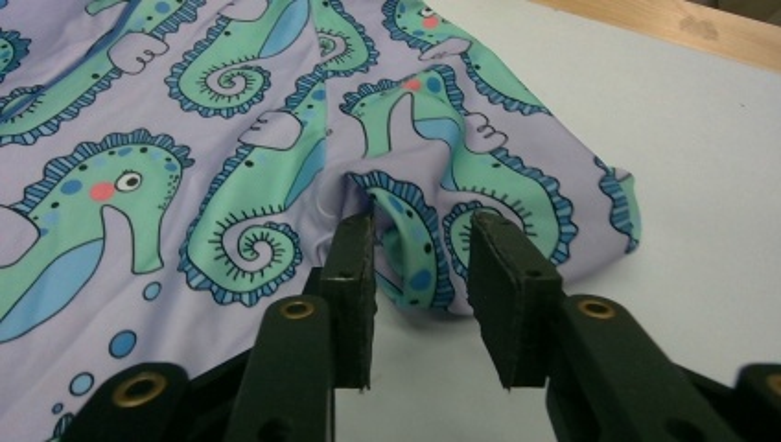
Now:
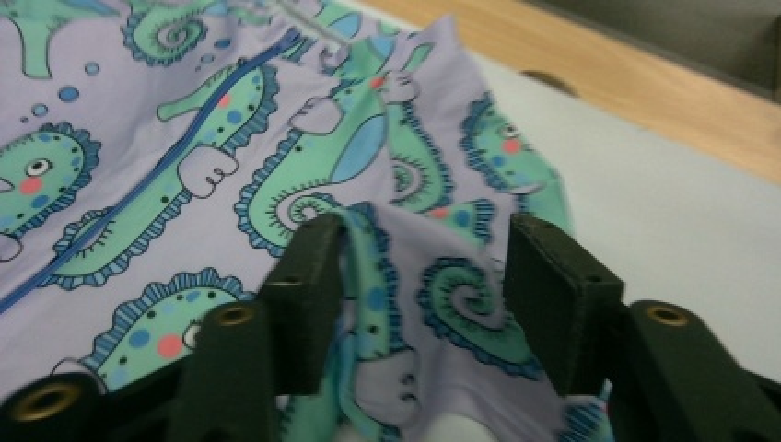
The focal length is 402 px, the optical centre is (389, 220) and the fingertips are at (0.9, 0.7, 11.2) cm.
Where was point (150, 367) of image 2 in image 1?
[82, 211]
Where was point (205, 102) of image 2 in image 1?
out of view
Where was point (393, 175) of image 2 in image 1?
[318, 45]
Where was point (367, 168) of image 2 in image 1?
[293, 43]
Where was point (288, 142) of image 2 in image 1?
[217, 28]
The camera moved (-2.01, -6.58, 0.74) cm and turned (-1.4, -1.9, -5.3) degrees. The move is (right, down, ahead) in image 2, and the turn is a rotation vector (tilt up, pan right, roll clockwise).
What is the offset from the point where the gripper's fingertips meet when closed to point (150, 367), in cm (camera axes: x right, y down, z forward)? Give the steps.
Match in image 1: (82, 211)
Lens distortion: small
Without the rotation = (82, 211) rotated by (1.4, 1.9, 5.3) degrees = (105, 174)
Parallax in y = 174 - 367 = -193 px
Pixels from centre = 174 - 220 = -46 px
Depth = (focal length * move down - pixels from centre * move ahead) / parallax = (402 * (-6.58) - (-46) * 0.74) / (-193) = (-2645.16 - (-34.04)) / (-193) = -2611.12 / (-193) = 13.5 cm
Right of the camera = (x - centre x) * depth / focal length = (150 - 389) * 13.5 / 402 = -8.0 cm
Down from the camera = (y - centre y) * depth / focal length = (367 - 220) * 13.5 / 402 = 4.9 cm
Offset = (right, down, depth) - fingertips = (-8.0, 4.9, 13.5) - (0.9, 0.7, 11.2) = (-8.9, 4.2, 2.3) cm
Between the fingers? no
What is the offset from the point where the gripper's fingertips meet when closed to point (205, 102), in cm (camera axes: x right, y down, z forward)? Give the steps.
Match in image 1: out of view, so can't triangulate
Depth by eye: about 18.2 cm
Right of the camera = (x - centre x) * depth / focal length = (205 - 389) * 18.2 / 402 = -8.3 cm
Down from the camera = (y - centre y) * depth / focal length = (102 - 220) * 18.2 / 402 = -5.3 cm
Offset = (right, down, depth) - fingertips = (-8.3, -5.3, 18.2) - (0.9, 0.7, 11.2) = (-9.2, -6.0, 7.0) cm
Between the fingers? no
